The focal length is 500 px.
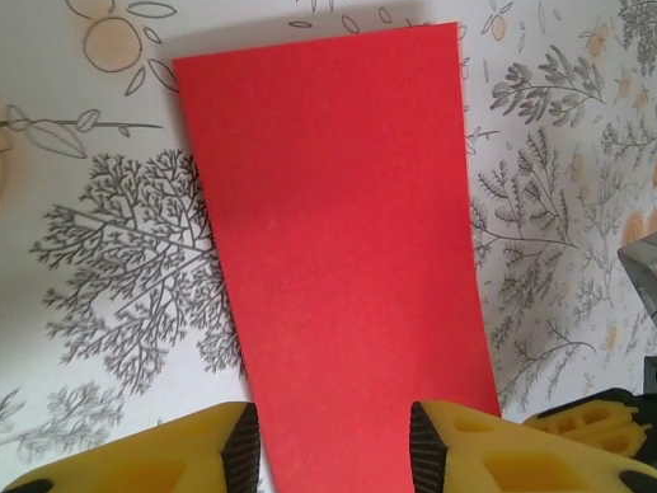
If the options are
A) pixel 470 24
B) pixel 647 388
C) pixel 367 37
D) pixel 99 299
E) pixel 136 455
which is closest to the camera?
pixel 136 455

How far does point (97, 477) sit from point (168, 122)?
0.266ft

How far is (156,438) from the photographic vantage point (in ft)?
0.244

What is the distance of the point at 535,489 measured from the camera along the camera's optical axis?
7.1cm

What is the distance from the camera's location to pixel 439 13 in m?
0.173

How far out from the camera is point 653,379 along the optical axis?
21.4cm

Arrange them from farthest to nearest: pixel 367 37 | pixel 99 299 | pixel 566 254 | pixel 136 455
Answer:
pixel 566 254
pixel 367 37
pixel 99 299
pixel 136 455

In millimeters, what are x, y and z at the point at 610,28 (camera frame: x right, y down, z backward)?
(150, -116, -261)

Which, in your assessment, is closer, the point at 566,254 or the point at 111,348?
the point at 111,348

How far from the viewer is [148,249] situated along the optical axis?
0.395 feet

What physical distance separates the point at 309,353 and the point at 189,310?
0.138 ft

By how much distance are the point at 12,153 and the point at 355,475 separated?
0.478ft

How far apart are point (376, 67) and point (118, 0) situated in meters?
0.073

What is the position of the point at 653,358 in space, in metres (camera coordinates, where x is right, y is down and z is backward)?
(0.145, 0.050, -0.220)

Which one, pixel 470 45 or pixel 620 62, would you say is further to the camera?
pixel 620 62

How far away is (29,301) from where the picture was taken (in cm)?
10.6

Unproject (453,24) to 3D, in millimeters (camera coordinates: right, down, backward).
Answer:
(41, -74, -163)

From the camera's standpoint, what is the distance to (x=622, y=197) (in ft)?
1.006

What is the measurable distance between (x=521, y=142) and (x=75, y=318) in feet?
0.629

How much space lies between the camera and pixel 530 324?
10.03 inches

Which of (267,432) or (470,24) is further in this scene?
(470,24)

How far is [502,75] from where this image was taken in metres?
0.203

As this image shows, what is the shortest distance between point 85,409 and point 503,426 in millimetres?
94
